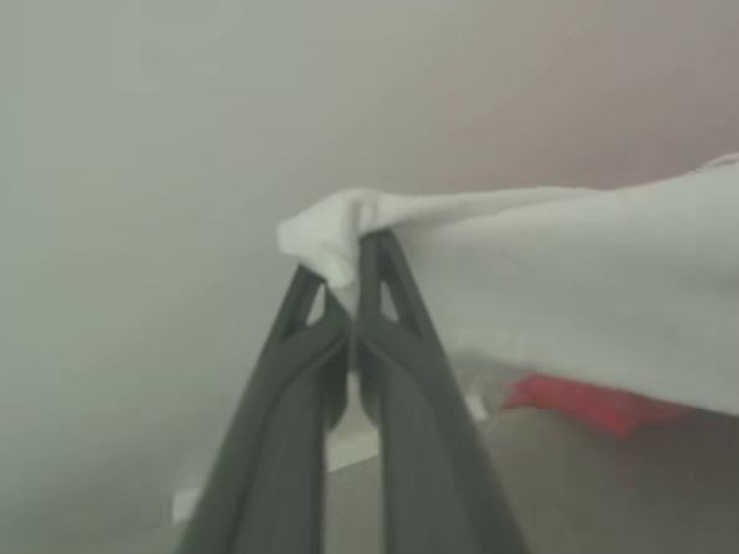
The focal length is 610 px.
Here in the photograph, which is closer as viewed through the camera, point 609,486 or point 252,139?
point 609,486

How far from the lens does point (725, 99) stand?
0.355 m

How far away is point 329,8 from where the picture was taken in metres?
0.296

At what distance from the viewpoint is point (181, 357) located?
0.420m

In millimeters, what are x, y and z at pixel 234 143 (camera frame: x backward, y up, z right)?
(-333, 75, -75)

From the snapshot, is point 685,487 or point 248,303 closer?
point 685,487

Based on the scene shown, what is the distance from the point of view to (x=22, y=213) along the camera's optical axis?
0.343 metres

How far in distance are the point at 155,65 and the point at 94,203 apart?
9.2cm

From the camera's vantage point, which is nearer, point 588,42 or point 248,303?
point 588,42

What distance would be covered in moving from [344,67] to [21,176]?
187 millimetres

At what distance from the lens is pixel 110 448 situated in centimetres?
46.1

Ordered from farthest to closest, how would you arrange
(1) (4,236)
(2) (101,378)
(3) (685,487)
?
(2) (101,378) → (1) (4,236) → (3) (685,487)

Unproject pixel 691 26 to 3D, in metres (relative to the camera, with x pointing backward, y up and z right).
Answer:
(-0.325, 0.141, 0.182)

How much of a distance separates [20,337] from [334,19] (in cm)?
28.3

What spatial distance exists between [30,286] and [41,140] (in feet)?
0.327

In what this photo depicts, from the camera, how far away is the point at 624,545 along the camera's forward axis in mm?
234

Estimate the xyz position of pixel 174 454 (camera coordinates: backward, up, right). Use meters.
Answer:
(-0.472, -0.131, -0.146)

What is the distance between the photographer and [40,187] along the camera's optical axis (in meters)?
0.335

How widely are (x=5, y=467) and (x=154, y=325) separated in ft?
0.585

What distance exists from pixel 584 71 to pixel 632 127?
2.01 inches

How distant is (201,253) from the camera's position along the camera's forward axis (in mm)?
372

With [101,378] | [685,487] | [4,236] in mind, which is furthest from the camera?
[101,378]

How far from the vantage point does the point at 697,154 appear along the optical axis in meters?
0.374
